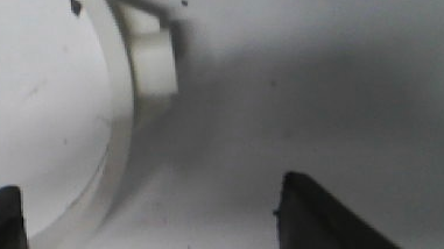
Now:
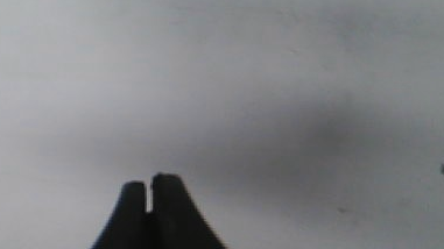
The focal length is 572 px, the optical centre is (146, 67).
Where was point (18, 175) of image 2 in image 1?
out of view
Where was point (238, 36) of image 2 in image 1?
out of view
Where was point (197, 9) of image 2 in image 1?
out of view
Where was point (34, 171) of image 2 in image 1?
out of view
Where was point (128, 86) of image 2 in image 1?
out of view
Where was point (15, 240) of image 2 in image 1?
out of view
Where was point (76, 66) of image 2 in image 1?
out of view
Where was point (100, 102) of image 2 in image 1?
out of view
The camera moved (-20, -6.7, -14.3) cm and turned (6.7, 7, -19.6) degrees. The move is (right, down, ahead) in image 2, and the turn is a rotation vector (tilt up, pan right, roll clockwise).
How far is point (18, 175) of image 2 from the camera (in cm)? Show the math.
Match in image 1: out of view, so can't triangulate
Depth by eye ≈ 29.9 cm
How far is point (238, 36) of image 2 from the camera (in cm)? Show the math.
Match in image 1: out of view, so can't triangulate
Depth by eye ≈ 29.8 cm
